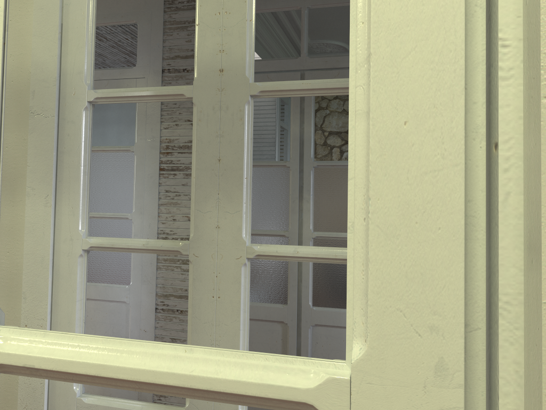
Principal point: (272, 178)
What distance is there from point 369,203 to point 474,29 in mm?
153

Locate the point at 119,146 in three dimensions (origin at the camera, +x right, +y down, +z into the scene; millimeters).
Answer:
(-1007, -209, 3091)

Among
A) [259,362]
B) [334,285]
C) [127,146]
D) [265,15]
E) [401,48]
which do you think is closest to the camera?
[401,48]

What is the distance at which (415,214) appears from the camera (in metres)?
0.33

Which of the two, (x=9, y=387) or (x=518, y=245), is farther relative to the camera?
(x=9, y=387)

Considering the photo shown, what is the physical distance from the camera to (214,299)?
4.18 ft

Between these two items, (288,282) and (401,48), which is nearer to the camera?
(401,48)

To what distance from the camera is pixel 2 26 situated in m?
0.45

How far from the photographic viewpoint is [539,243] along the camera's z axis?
0.93 ft

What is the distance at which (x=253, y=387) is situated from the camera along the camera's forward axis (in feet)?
1.18

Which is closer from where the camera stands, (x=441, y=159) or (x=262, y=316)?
(x=441, y=159)

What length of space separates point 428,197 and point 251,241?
254cm

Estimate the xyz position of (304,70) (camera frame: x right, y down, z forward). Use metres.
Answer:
(0.19, -0.64, 2.81)

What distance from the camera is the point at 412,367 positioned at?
0.33 meters

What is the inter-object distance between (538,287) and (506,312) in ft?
0.14

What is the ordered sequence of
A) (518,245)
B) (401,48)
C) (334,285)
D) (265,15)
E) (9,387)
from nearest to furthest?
(518,245), (401,48), (9,387), (334,285), (265,15)

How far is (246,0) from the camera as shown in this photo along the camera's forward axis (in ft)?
4.22

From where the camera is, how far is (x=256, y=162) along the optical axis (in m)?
2.85

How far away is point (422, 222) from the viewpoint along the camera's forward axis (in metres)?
0.33

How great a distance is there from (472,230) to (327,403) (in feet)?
0.54

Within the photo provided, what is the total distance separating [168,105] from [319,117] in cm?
97

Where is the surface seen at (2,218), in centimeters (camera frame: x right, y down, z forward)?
(-83, 12, 146)

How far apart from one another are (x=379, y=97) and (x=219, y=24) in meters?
1.05
